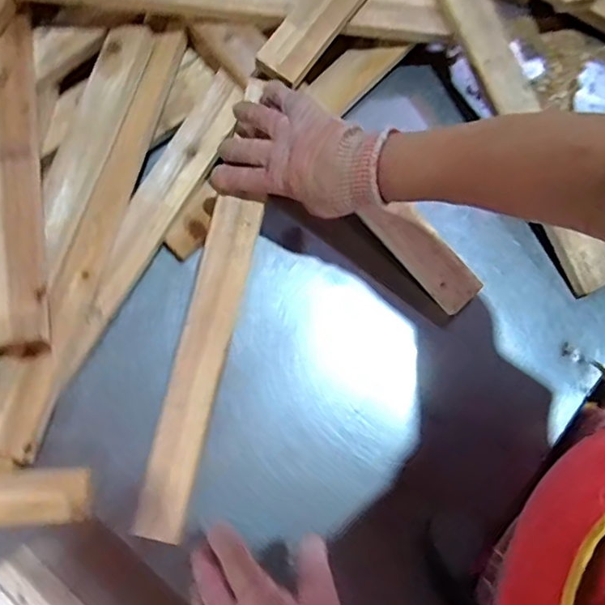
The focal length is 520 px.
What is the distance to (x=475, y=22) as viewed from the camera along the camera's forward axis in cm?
62.8

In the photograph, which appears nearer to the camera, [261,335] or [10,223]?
[10,223]

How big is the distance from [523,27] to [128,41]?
499 mm

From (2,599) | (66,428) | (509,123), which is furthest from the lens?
(66,428)

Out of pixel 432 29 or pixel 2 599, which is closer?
pixel 2 599

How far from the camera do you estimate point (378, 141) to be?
0.477 m

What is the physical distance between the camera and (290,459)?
563mm

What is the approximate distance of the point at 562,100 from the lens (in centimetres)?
69.8

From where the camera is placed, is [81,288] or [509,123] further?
[81,288]

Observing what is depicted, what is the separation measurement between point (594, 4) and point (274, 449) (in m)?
0.693

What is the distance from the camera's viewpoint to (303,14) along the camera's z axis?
23.36 inches

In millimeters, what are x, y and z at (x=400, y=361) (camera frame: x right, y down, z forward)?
(113, 69, 595)

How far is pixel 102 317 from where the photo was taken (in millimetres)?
571

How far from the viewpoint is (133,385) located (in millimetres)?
592

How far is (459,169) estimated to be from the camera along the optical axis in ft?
1.339

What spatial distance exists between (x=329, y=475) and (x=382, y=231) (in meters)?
0.281

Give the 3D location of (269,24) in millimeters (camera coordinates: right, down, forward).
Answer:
(-37, -311, 604)

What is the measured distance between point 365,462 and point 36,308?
36.4 cm

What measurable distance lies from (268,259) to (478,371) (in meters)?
0.274

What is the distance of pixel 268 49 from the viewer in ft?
1.899

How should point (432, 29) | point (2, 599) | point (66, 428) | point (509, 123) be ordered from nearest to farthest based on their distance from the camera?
point (509, 123)
point (2, 599)
point (66, 428)
point (432, 29)

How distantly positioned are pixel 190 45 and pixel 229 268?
289mm

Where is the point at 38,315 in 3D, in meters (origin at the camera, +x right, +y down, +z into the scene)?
(-0.242, 0.013, 0.485)
